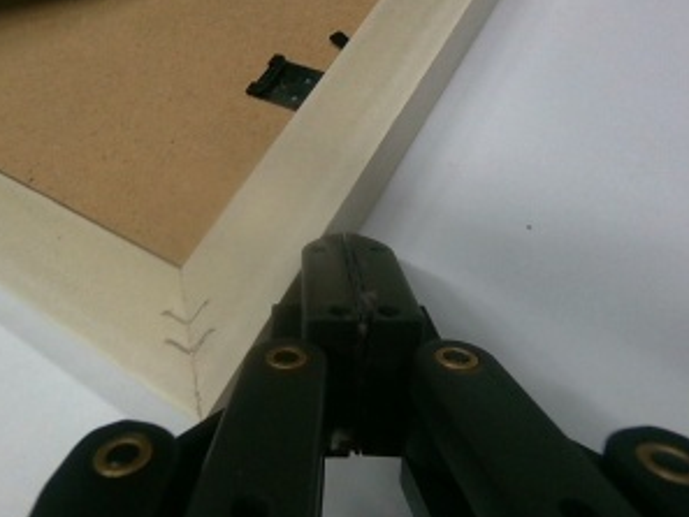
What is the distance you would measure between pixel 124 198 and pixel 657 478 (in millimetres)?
126

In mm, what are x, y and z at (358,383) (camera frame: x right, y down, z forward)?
(2, 19, 78)

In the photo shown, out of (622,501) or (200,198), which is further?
(200,198)

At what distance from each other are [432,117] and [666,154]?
0.055m

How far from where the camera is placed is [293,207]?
0.104 metres

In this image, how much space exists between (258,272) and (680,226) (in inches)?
3.67

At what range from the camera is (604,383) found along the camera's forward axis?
0.342 ft

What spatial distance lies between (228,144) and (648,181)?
0.103 m

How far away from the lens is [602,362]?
0.348ft

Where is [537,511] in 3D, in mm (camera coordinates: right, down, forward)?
(18, 23, 49)

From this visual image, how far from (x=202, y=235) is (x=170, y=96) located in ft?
0.213

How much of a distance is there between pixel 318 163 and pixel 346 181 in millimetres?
12

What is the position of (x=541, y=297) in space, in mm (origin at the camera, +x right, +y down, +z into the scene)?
(42, 8, 113)

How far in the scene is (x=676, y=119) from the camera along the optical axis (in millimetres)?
132

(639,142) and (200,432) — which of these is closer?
(200,432)

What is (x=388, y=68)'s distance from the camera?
12.2 centimetres

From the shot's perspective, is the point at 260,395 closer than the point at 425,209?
Yes

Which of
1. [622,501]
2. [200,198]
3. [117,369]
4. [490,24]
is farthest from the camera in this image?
[490,24]

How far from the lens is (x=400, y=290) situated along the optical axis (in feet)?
0.269

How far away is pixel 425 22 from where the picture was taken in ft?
0.427

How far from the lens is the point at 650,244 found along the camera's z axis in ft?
0.384

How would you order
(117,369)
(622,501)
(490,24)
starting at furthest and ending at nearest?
1. (490,24)
2. (117,369)
3. (622,501)

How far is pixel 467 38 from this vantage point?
0.142 meters
